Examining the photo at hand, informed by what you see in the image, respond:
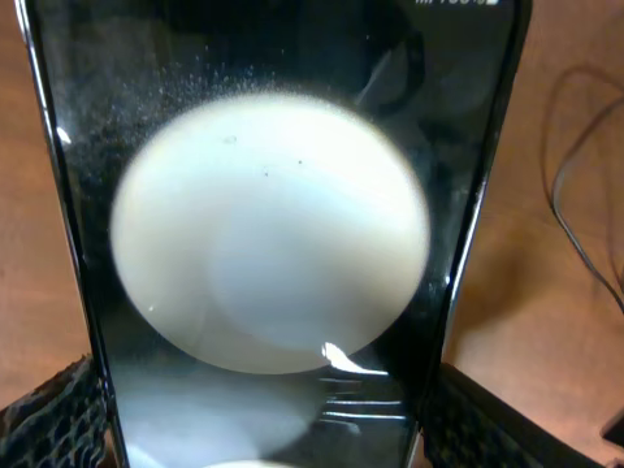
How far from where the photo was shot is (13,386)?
337 millimetres

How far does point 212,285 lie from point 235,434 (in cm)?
4.0

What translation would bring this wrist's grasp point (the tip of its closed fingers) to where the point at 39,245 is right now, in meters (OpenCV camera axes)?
(-0.218, -0.025, 0.238)

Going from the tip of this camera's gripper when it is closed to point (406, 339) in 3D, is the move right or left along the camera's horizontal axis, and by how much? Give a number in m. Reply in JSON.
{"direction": "right", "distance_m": 0.029}

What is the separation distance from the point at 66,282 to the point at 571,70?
0.577 meters

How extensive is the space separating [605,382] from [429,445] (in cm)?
62.1

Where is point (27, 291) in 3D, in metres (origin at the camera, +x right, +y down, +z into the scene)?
(-0.239, 0.049, 0.333)

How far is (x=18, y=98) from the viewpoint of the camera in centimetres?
31.6

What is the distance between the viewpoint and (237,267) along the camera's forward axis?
8.3 centimetres

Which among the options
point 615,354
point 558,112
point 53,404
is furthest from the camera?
point 615,354

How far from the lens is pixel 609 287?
0.565 meters

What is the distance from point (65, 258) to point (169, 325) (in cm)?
31.4

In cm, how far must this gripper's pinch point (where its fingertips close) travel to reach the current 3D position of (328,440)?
2.1

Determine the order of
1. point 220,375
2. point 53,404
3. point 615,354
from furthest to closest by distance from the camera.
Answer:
point 615,354 > point 220,375 > point 53,404

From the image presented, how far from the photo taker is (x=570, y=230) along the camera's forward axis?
532 mm

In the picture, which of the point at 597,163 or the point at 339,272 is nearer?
the point at 339,272

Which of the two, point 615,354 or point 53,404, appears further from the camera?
point 615,354

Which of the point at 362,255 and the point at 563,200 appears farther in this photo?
the point at 563,200

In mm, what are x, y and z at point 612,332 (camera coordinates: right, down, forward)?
(386, 127, 577)

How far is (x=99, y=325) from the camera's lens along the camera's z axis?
8.1 cm

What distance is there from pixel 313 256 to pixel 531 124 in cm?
49.5

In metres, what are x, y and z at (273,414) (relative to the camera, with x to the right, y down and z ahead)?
(-0.009, 0.041, 0.096)

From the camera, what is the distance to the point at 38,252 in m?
0.333

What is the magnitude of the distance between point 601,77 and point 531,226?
7.68 inches

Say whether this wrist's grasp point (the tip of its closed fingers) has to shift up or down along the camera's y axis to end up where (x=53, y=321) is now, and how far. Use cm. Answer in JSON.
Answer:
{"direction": "down", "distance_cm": 4.2}

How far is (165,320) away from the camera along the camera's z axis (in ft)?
0.275

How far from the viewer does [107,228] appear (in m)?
0.076
